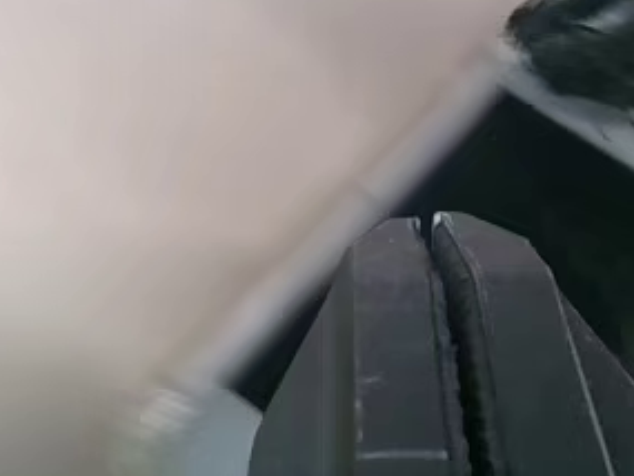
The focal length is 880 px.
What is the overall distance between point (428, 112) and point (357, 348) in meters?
0.099

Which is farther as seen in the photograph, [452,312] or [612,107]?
[612,107]

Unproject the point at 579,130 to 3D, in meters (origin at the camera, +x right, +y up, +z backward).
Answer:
(0.048, 0.020, -0.158)

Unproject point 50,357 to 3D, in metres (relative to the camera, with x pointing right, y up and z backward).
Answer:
(-0.035, -0.015, -0.116)

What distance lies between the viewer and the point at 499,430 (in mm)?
62

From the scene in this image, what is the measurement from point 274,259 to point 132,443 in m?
0.037

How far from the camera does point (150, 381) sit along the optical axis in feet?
0.382

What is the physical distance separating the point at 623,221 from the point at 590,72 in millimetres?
27

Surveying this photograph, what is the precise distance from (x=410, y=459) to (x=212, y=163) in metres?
0.092

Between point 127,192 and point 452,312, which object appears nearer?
point 452,312

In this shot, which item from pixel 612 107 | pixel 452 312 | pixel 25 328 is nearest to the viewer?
pixel 452 312

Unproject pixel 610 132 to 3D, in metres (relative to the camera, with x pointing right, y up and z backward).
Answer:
(0.054, 0.020, -0.160)

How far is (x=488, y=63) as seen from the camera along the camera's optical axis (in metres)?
0.170

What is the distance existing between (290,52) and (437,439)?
0.116 metres

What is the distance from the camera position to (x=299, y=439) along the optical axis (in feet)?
0.211

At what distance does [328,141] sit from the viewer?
0.153 metres

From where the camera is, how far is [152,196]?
0.451 ft

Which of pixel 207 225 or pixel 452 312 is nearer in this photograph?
pixel 452 312

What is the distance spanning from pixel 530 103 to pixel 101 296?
8.5 cm

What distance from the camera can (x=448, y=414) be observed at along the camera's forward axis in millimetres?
64

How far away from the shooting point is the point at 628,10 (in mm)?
146

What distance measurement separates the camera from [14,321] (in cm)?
11.9

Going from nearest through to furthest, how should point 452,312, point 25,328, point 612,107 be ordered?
point 452,312, point 25,328, point 612,107
